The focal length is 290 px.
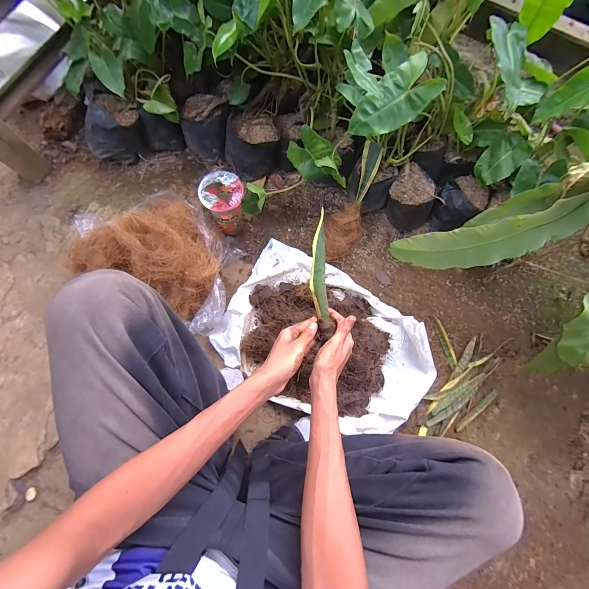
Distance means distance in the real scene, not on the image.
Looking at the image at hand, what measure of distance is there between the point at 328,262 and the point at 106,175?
0.627 meters

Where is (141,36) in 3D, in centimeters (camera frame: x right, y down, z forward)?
(-30.8, -51.9, 58.3)

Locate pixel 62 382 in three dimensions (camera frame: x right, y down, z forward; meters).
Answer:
(-0.253, 0.096, 0.315)

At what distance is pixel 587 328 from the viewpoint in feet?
1.682

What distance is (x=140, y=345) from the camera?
0.332m

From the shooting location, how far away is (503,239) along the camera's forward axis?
0.496 m

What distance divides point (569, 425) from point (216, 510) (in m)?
0.815

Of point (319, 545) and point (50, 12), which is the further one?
point (50, 12)

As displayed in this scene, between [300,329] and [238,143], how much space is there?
1.558 feet

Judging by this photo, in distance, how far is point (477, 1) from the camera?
535mm

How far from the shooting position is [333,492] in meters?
0.356

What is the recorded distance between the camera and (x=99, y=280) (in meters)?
0.313

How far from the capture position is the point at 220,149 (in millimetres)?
746

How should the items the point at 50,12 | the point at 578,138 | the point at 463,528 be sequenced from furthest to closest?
the point at 50,12 > the point at 578,138 > the point at 463,528

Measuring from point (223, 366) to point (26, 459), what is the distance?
467mm

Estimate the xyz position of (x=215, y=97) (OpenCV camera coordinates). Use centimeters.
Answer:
(-18.8, -47.0, 69.2)

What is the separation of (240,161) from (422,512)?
76.4 centimetres

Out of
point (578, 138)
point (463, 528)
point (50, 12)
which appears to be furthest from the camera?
point (50, 12)

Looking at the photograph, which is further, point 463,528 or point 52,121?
point 52,121

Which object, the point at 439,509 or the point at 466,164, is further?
the point at 466,164

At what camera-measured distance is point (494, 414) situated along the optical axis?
0.680 m

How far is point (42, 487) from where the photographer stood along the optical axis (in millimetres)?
652

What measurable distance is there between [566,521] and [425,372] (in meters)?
0.452
